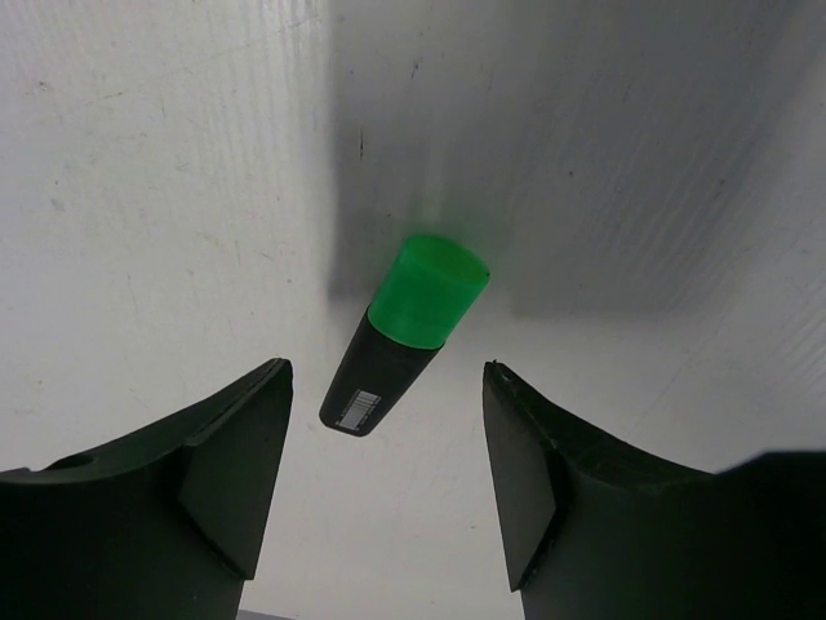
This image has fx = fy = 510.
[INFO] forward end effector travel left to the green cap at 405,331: 1.2 centimeters
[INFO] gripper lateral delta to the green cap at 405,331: 0.6 centimeters right
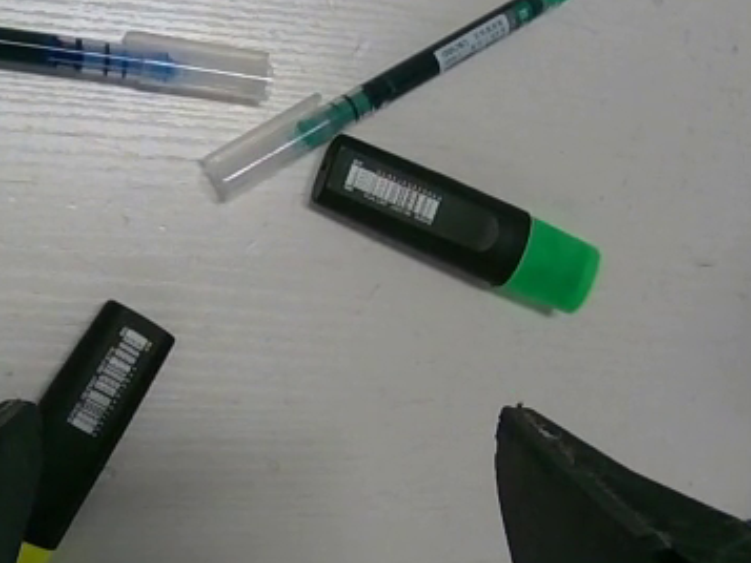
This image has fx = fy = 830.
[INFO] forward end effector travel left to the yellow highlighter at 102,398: 5.5 centimeters
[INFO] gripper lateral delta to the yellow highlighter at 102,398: 5.1 centimeters left
